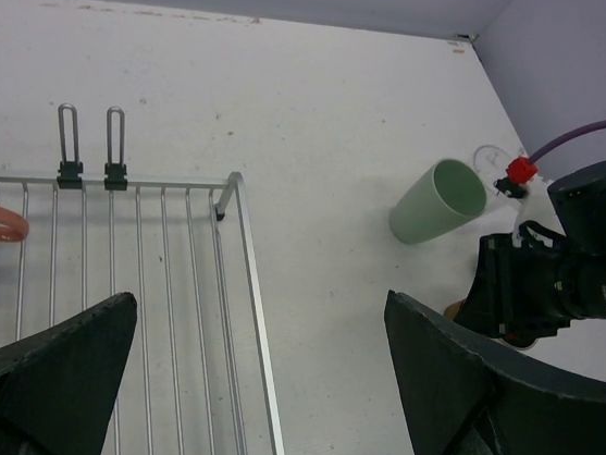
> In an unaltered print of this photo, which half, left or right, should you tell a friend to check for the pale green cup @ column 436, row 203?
right
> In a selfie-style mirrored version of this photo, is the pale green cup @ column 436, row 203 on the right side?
no
